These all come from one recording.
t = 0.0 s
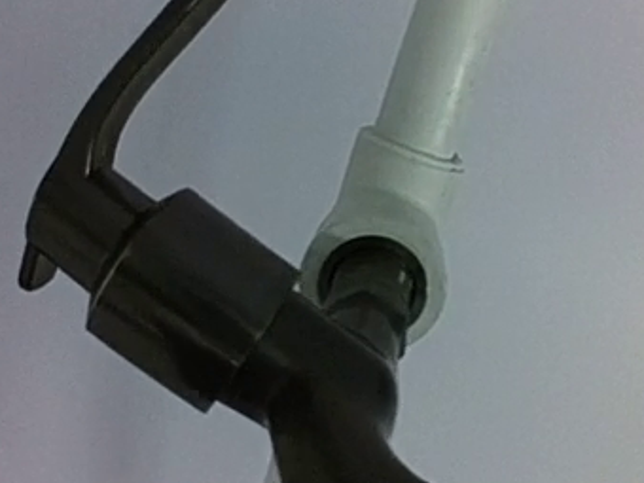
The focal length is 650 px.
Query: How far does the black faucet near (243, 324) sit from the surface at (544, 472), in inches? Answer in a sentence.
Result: That's roughly 21.9 inches.
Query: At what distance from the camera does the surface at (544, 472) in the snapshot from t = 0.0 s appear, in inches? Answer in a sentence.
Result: Its depth is about 22.1 inches.
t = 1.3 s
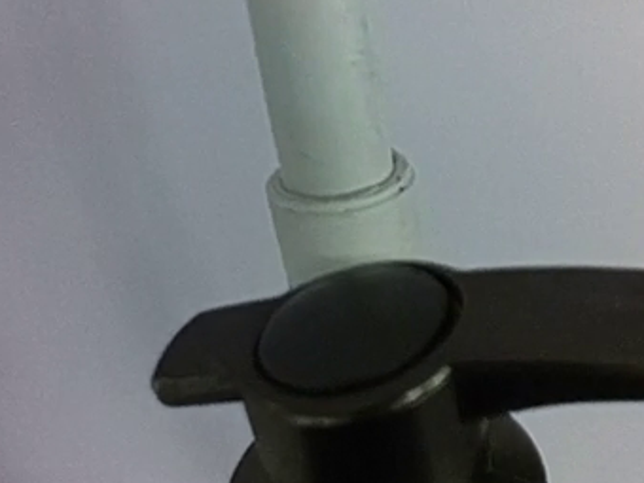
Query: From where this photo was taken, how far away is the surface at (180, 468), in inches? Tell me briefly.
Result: 21.5 inches or so.
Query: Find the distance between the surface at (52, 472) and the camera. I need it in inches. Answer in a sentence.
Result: The camera is 21.2 inches from the surface at (52, 472).
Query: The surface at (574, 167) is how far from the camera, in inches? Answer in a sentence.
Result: I'd estimate 18.7 inches.
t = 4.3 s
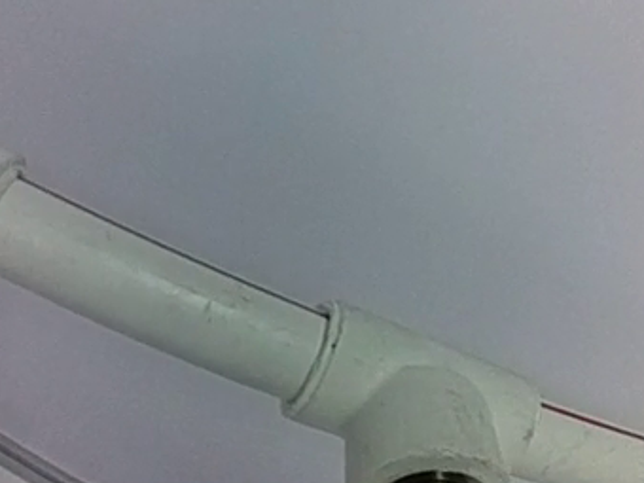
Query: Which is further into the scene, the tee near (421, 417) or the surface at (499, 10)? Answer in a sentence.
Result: The surface at (499, 10) is further.
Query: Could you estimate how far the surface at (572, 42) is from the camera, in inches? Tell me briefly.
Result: Around 17.0 inches.
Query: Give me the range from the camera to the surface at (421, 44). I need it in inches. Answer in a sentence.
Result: The depth is 17.5 inches.
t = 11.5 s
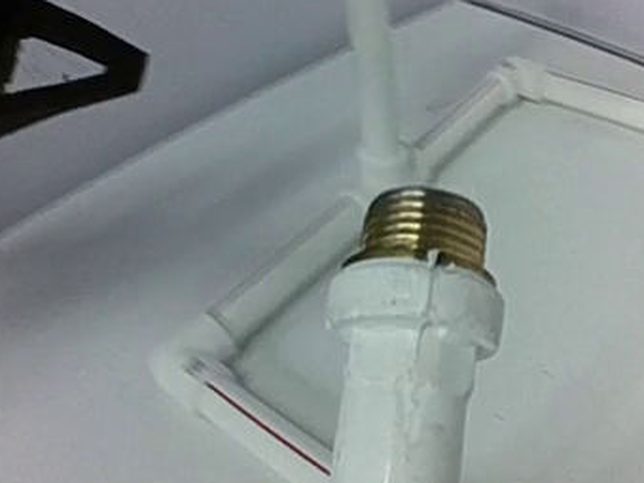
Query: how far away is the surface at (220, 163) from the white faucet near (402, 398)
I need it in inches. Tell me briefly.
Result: Best guess: 18.9 inches.
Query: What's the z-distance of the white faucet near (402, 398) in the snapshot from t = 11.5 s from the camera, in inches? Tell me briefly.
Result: 3.3 inches from the camera.
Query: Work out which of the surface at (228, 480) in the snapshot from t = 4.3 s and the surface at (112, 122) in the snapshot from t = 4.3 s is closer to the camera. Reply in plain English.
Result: Going with the surface at (112, 122) in the snapshot from t = 4.3 s.
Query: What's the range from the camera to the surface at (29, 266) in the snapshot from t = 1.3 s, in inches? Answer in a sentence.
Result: The camera is 18.3 inches from the surface at (29, 266) in the snapshot from t = 1.3 s.
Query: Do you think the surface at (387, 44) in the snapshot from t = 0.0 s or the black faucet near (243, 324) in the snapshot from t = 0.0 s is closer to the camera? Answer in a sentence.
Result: The black faucet near (243, 324) in the snapshot from t = 0.0 s is closer to the camera.
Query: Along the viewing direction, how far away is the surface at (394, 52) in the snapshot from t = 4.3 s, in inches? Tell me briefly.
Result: Approximately 17.7 inches.
